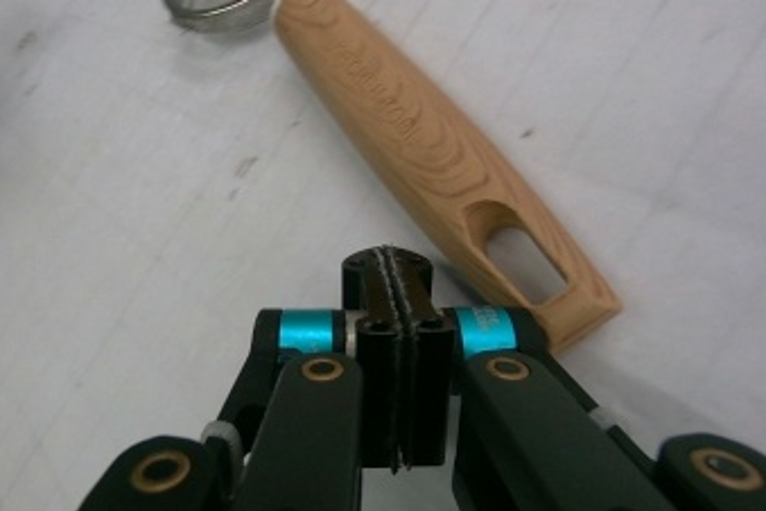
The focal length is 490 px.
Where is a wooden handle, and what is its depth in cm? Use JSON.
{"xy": [466, 197], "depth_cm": 9.5}
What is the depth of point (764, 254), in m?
0.081
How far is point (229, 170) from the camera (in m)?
0.158
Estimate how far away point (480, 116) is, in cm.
11.8
